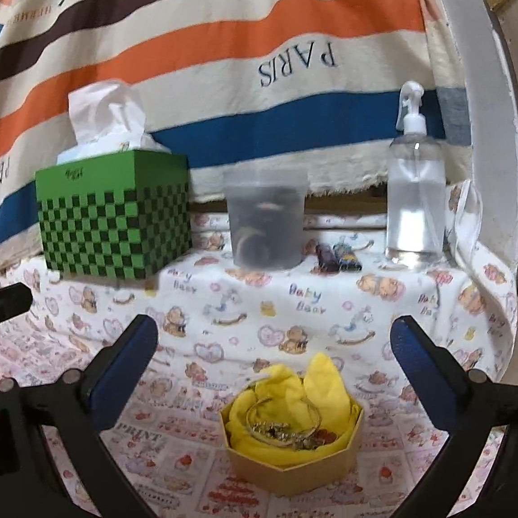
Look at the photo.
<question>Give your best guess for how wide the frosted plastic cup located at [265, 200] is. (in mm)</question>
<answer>I'd say 77 millimetres.</answer>
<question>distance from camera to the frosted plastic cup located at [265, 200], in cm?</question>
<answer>I'd say 26.7 centimetres.</answer>
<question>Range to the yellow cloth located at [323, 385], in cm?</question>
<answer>Its depth is about 23.0 centimetres.</answer>
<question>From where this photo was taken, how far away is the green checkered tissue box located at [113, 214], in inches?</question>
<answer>The green checkered tissue box located at [113, 214] sits about 9.6 inches away.</answer>
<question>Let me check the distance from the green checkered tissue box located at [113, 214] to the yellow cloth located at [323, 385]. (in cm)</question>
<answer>Approximately 26.5 centimetres.</answer>
